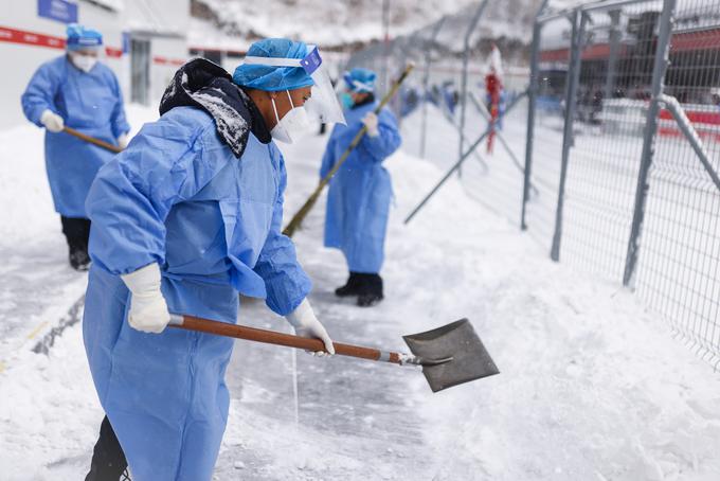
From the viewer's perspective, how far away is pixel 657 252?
4.18 m

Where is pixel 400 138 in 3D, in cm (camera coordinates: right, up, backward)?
(30, 76, -512)

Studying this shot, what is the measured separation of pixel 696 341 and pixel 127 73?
47.2 ft

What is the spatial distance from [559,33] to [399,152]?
733 cm

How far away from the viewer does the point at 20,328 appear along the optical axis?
12.5ft

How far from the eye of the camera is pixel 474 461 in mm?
3066

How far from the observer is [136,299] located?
1.78 metres

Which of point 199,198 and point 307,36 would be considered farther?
point 307,36

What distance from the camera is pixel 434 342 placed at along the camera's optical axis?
2.97 m

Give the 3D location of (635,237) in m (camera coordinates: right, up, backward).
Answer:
(1.77, 0.02, -4.41)

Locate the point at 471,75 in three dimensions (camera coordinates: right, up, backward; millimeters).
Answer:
(1469, 2165, -9062)

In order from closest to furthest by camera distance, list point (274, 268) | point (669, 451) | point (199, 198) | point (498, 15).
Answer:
point (199, 198) → point (274, 268) → point (669, 451) → point (498, 15)

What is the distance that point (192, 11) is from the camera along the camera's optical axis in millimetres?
50781

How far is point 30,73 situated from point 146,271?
8.70 metres

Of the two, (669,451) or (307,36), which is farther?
(307,36)

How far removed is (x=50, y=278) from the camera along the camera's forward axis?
4836mm

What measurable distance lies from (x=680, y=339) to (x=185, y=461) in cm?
279

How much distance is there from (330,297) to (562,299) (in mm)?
1851

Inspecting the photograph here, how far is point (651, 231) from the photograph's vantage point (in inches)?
174

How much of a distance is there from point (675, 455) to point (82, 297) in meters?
3.53

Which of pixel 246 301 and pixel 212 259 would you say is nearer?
pixel 212 259

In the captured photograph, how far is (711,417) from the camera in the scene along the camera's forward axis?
285 cm

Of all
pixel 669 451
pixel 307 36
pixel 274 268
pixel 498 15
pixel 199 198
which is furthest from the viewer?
pixel 307 36
